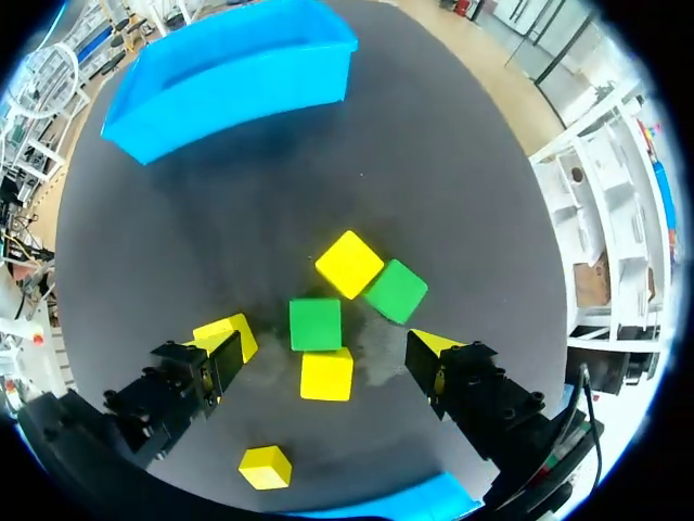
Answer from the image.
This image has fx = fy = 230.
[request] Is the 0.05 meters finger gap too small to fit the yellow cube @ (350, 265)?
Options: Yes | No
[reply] No
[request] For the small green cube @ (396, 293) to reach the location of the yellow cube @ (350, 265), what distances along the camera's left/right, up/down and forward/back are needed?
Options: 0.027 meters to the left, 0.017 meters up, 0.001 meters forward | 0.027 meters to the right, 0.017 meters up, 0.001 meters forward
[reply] 0.027 meters to the left, 0.017 meters up, 0.001 meters forward
